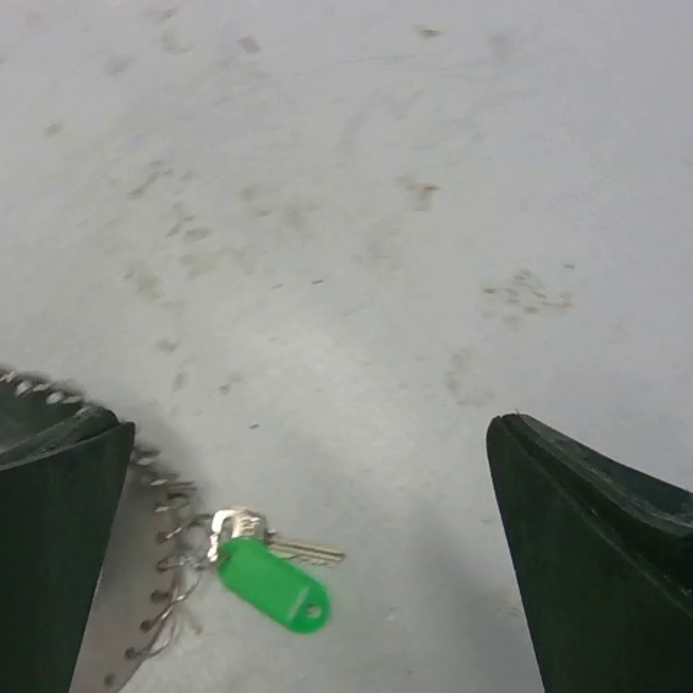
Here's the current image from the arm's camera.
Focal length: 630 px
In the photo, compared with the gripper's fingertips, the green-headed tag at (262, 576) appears lower.
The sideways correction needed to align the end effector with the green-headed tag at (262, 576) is 19 mm left.
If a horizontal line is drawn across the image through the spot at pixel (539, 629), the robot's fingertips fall above it.
